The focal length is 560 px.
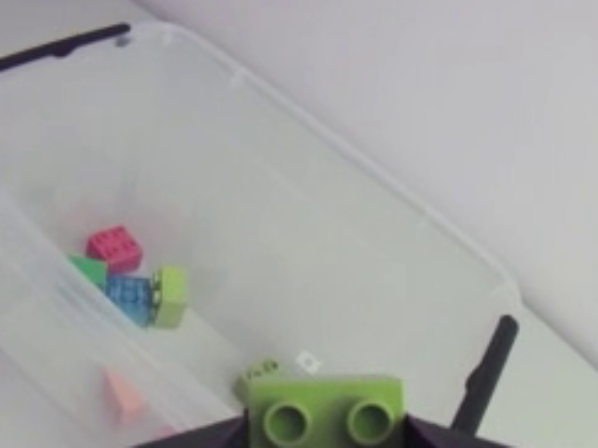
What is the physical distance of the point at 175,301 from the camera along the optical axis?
14.77 inches

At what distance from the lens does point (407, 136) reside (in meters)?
0.61

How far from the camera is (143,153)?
1.267 feet

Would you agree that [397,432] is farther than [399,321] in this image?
No

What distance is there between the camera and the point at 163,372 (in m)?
0.18

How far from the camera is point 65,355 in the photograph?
0.856 ft

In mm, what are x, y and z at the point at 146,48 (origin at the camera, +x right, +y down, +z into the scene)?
(-98, -114, 339)

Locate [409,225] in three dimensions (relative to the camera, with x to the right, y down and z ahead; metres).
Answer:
(0.062, 0.000, 0.313)

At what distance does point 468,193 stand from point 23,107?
461 mm

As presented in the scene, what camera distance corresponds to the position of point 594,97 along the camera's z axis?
472mm

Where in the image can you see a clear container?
(286,203)

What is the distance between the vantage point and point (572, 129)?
1.631 ft

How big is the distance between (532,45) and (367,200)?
0.29 m

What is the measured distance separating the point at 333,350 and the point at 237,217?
111 mm

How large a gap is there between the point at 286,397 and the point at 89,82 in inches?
10.72

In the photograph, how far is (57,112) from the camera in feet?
1.00

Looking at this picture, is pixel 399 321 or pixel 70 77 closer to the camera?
pixel 70 77

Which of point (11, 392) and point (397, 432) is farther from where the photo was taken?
point (11, 392)
